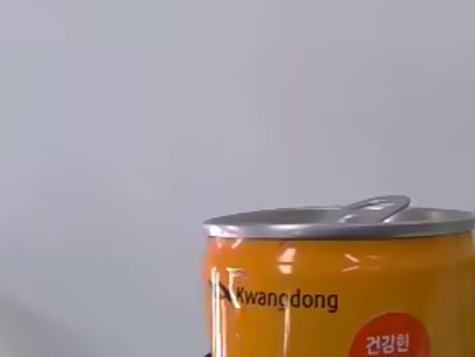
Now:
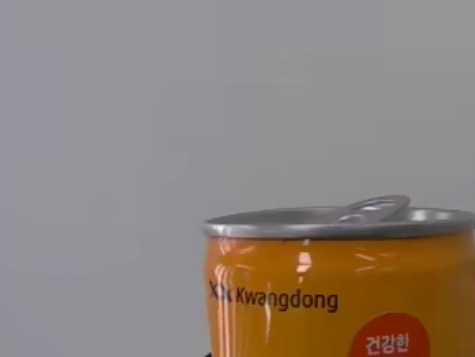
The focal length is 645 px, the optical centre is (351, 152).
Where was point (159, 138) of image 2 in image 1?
[243, 62]
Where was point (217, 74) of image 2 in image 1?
[268, 17]
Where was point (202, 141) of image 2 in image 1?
[268, 58]
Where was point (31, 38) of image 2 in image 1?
[156, 23]
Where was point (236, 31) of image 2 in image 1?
out of view
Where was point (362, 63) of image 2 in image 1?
out of view
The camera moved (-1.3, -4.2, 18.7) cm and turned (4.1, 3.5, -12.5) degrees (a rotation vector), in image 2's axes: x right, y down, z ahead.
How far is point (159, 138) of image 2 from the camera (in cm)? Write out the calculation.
Match in image 1: (243, 62)
Lens distortion: small
Without the rotation = (243, 62) rotated by (-4.1, -3.5, 12.5) degrees = (221, 82)
Shift in x = 221 - 159 = 62 px
Pixels from centre = 221 - 351 = -130 px
Depth = (focal length * move right - pixels from centre * move ahead) / shift = (645 * (-1.3) - (-130) * 18.7) / 62 = (-838.5 - (-2431)) / 62 = 1592.5 / 62 = 25.7 cm
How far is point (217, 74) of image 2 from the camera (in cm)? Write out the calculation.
Match in image 1: (268, 17)
Lens distortion: small
Without the rotation = (268, 17) rotated by (-4.1, -3.5, 12.5) degrees = (255, 44)
Shift in x = 255 - 217 = 38 px
Pixels from centre = 255 - 351 = -96 px
Depth = (focal length * move right - pixels from centre * move ahead) / shift = (645 * (-1.3) - (-96) * 18.7) / 38 = (-838.5 - (-1795.2)) / 38 = 956.7 / 38 = 25.2 cm
